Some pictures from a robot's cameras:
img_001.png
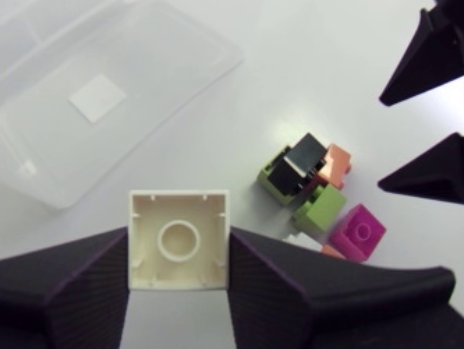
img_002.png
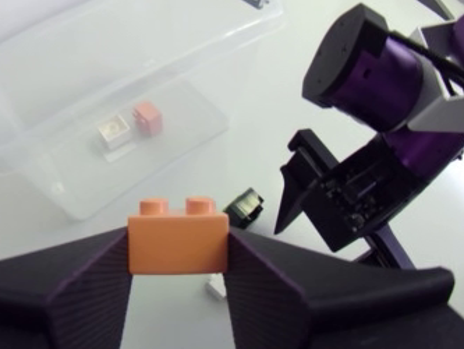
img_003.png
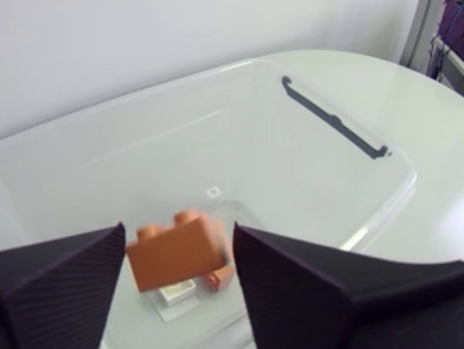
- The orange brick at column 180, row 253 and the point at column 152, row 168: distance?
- About 19.9 centimeters apart.
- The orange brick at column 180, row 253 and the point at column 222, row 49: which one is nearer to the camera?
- The orange brick at column 180, row 253 is nearer.
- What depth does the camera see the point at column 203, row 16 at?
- I'd say 54.5 centimeters.
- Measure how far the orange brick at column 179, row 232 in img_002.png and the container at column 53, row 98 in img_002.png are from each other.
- About 32.0 centimeters, straight-line.
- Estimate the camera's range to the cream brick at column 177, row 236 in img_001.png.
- I'd say 10.0 centimeters.
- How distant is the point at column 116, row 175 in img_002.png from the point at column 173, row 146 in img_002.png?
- My estimate is 7.2 centimeters.
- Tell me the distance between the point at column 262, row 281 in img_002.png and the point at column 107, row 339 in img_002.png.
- They're about 4.2 centimeters apart.
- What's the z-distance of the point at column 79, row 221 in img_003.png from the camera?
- 25.2 centimeters.
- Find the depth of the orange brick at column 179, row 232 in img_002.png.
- That's 9.8 centimeters.
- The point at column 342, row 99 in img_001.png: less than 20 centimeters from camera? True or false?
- false
